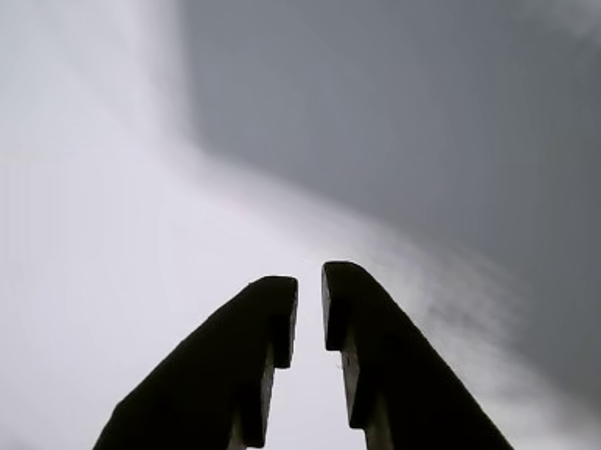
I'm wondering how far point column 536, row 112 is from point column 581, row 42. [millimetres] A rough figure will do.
15 millimeters
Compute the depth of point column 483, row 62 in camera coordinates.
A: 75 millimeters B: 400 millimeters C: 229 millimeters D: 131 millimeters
D
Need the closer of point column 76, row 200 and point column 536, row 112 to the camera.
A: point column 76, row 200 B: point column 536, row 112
B
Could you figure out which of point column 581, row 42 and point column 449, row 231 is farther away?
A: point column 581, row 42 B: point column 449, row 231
B
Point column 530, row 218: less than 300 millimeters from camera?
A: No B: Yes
B
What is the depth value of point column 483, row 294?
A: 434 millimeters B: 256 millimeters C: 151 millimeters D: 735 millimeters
C
